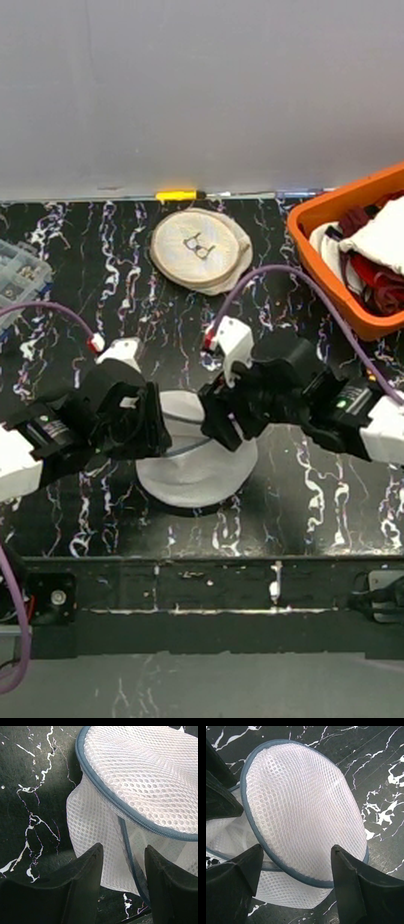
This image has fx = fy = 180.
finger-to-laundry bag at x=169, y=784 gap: 63 millimetres
